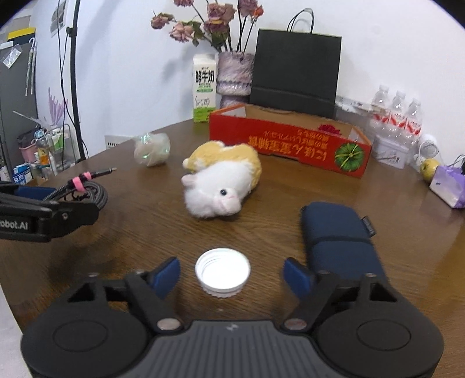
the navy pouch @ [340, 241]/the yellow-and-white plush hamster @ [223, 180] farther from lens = yellow-and-white plush hamster
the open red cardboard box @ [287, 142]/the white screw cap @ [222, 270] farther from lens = open red cardboard box
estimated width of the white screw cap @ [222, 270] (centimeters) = 4
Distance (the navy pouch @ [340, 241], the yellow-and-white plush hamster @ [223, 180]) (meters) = 0.13
